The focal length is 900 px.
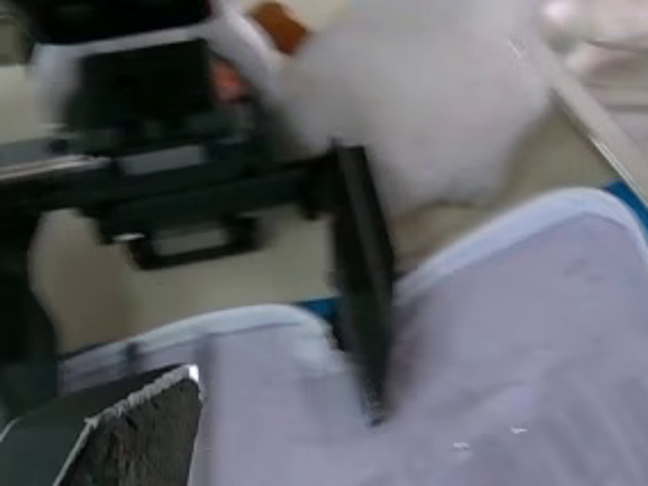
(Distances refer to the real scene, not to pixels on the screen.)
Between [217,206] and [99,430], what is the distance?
169 mm

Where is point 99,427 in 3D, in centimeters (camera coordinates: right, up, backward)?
(-1.8, -1.5, -7.3)

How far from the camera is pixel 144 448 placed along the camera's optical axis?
83 mm

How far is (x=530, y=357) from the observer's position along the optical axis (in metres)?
0.23

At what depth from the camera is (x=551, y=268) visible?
0.823 ft

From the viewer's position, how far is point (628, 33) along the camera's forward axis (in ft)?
1.13

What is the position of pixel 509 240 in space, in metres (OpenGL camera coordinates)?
(0.054, 0.001, -0.258)

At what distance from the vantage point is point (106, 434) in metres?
0.07

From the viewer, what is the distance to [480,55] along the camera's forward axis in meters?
0.28

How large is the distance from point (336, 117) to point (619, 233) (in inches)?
3.48

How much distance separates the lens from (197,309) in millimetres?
270

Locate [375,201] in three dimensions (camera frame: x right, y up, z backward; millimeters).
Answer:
(14, 11, -243)

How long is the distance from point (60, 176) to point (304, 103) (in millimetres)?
73

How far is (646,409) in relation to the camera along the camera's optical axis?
0.22 m

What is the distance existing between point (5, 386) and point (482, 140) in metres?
0.15

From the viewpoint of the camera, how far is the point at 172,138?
234mm

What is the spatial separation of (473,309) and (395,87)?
70mm

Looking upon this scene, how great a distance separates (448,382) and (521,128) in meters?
0.09
